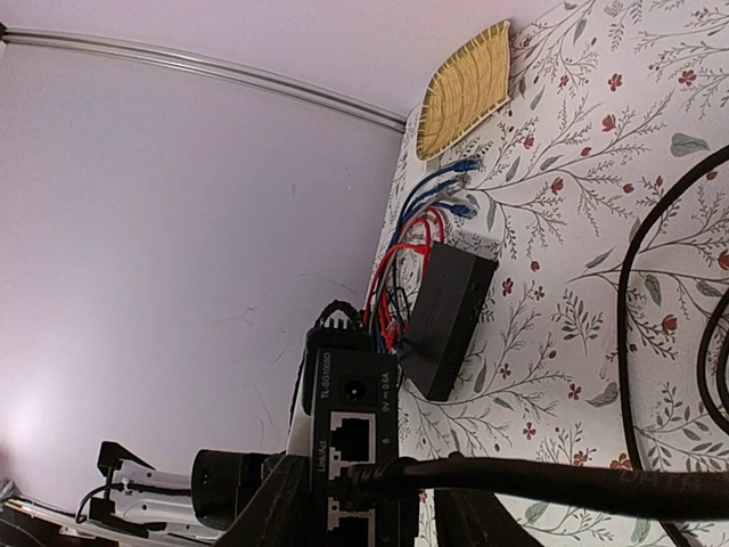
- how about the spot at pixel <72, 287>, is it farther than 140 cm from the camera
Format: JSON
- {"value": false}
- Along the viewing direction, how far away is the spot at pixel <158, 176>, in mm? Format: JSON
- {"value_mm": 646}
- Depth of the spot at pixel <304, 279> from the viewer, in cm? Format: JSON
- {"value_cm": 74.8}
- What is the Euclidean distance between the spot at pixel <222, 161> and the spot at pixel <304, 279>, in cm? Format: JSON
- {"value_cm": 28.0}
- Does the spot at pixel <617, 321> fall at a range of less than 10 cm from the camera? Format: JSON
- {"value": false}
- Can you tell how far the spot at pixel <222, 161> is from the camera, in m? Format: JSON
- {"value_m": 0.684}
